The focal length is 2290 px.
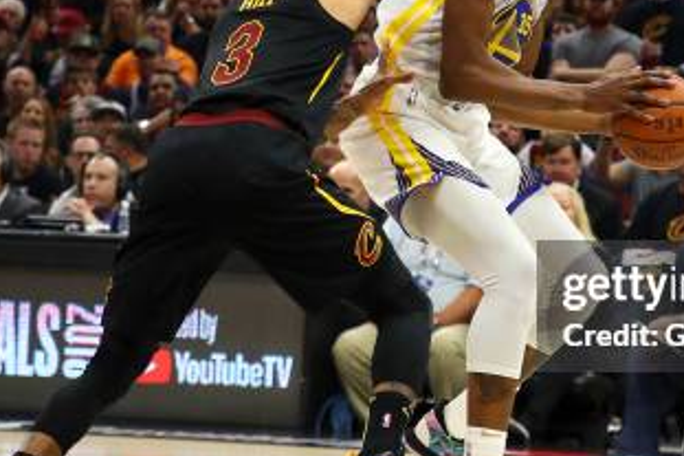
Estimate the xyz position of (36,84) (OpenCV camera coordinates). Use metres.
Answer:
(-2.04, -0.95, 15.32)

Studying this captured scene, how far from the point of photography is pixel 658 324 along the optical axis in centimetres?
1062

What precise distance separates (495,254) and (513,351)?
11.6 inches

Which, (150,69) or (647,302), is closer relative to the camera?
(647,302)

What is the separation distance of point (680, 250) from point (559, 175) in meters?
1.09

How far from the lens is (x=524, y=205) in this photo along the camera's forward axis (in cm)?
727

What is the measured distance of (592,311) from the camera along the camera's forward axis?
32.0 feet

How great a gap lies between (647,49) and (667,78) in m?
6.54

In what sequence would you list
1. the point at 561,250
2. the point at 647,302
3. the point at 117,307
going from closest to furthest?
the point at 117,307 → the point at 561,250 → the point at 647,302

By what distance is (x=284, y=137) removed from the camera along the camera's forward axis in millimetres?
6551

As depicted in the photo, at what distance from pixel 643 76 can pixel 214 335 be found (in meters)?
4.97

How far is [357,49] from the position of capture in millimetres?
14110

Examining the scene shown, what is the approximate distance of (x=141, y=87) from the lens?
1517 cm

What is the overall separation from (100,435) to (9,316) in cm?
103

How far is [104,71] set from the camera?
15707mm

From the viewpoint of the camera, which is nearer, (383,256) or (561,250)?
(383,256)

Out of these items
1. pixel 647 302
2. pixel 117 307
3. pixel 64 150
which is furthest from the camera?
pixel 64 150

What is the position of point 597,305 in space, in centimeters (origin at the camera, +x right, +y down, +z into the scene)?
(112, 34, 1000)

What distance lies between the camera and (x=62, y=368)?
1147cm

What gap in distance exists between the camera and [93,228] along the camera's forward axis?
11.9 meters

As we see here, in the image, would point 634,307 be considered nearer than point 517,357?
No

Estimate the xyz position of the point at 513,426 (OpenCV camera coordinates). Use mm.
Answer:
(817, 942, 10905)

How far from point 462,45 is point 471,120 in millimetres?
493
